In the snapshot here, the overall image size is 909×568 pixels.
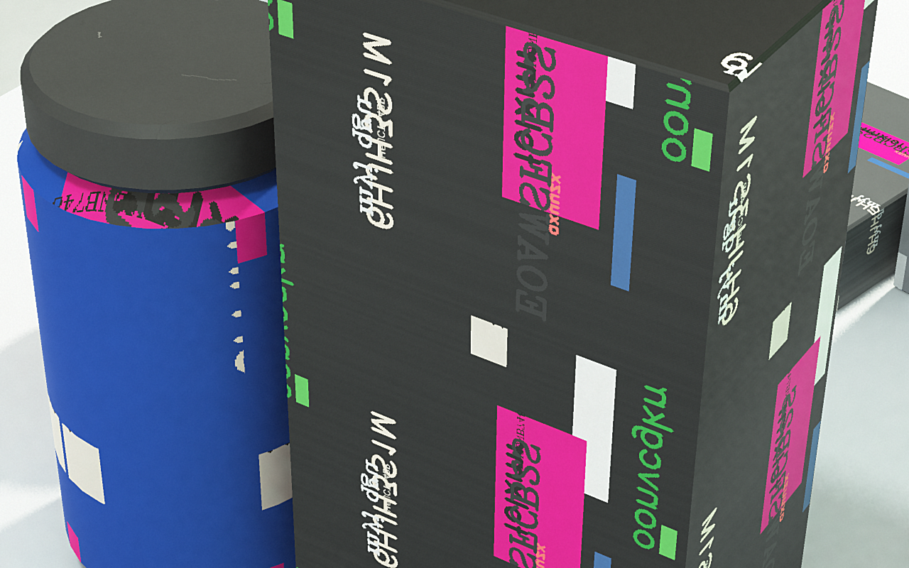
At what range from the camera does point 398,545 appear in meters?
0.400

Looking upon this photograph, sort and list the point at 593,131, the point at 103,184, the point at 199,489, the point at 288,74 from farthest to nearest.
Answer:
the point at 199,489 > the point at 103,184 > the point at 288,74 > the point at 593,131

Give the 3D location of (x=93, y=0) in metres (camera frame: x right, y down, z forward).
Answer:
(-0.401, -0.315, 2.273)

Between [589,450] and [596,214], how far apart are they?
0.048 m

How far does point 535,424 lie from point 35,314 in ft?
0.723

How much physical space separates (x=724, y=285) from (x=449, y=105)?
0.177 ft

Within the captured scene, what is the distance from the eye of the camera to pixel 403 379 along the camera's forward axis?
0.376m

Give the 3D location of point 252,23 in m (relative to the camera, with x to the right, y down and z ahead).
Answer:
(-0.041, -0.053, 0.415)

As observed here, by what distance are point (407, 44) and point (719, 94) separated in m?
0.057

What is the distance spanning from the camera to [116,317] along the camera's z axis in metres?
0.402

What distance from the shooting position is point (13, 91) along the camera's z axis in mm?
643

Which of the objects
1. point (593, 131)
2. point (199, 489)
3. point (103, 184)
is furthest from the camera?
point (199, 489)

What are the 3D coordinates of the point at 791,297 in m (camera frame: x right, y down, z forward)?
(0.060, 0.002, 0.362)

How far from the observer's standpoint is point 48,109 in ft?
1.271

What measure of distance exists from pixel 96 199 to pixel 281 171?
44 millimetres

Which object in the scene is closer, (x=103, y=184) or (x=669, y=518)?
(x=669, y=518)

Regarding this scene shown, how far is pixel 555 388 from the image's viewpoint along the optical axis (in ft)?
1.166

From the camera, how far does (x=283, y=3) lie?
34.7 cm

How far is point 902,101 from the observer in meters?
0.587

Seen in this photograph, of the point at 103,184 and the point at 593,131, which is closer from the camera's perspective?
the point at 593,131

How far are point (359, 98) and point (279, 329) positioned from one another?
3.01 inches

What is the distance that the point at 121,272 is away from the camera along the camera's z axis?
395 mm
